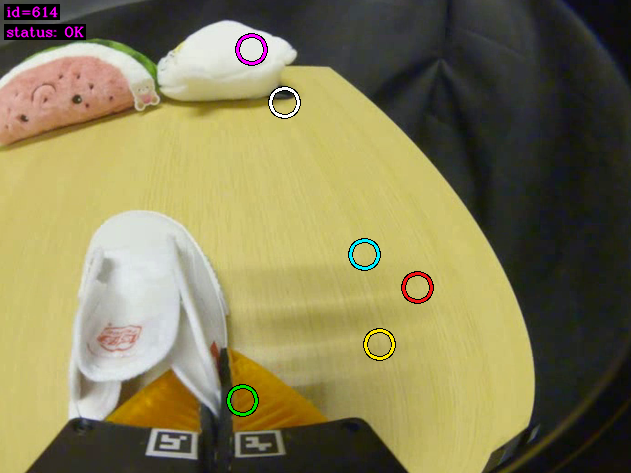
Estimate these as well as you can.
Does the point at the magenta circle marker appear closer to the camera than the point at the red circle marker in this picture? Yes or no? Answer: No
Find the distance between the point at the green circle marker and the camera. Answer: Roughly 0.092 metres.
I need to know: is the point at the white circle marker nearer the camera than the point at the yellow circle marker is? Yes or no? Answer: No
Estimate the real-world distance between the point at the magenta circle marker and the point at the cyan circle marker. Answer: I get 0.306 metres.
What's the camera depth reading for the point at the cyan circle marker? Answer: 0.223 metres.
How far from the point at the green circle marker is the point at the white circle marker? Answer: The distance is about 0.429 metres.
